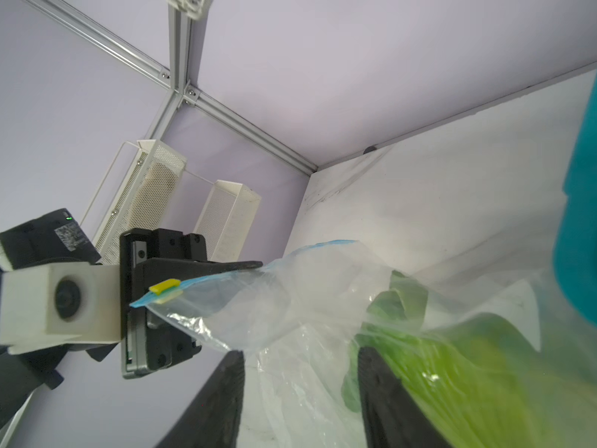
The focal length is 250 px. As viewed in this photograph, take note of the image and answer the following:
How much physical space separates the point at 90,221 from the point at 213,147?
30.7 centimetres

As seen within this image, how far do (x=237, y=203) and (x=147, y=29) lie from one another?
0.35 meters

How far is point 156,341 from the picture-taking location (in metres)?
0.18

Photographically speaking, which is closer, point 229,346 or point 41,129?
point 229,346

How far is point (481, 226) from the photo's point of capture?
0.885ft

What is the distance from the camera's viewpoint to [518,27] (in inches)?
9.97

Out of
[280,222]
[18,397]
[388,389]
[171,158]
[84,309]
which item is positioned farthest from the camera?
[280,222]

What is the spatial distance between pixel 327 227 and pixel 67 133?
573 mm

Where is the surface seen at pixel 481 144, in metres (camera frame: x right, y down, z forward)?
(0.224, -0.091, 0.304)

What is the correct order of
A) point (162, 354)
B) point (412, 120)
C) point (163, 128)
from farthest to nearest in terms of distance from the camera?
point (163, 128) > point (412, 120) > point (162, 354)

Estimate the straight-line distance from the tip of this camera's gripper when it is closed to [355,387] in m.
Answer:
0.19

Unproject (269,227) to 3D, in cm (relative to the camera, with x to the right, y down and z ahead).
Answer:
(-8.0, 1.0, 70.8)

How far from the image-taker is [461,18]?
10.44 inches

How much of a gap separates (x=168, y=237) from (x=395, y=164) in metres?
0.36

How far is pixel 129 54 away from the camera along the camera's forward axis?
21.62 inches

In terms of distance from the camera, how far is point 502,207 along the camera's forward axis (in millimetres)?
259

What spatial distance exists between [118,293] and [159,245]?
4.6 cm

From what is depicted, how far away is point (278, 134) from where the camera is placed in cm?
66.3

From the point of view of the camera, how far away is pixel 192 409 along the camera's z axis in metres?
0.07

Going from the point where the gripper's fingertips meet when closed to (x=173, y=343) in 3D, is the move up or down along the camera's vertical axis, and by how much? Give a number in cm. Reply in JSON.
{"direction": "down", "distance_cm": 3.5}

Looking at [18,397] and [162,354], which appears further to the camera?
[18,397]

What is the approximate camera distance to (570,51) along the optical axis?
0.25 metres

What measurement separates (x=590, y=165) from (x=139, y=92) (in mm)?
728

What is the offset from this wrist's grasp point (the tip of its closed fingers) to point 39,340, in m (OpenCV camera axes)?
(-0.126, 0.003, 0.026)

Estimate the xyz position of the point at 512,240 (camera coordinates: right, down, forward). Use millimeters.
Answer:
(205, 15, 240)

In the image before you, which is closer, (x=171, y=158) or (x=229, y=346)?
(x=229, y=346)

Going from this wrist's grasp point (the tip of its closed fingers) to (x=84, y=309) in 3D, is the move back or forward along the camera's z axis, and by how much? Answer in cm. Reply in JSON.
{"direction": "forward", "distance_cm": 4.6}
